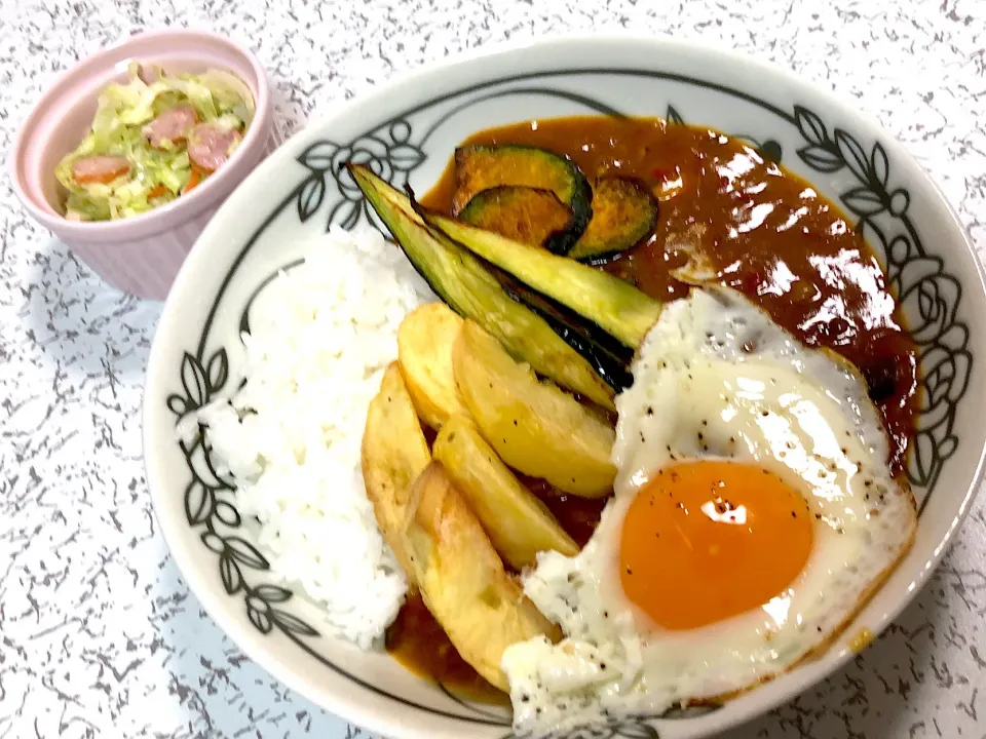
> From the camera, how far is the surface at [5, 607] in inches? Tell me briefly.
Roughly 13.1 inches from the viewpoint.
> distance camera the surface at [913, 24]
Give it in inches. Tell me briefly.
Estimated at 15.6 inches.
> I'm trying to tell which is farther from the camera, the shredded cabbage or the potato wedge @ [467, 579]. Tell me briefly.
Looks like the shredded cabbage.
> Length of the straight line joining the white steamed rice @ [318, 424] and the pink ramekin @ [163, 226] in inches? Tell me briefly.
Close to 2.9 inches.
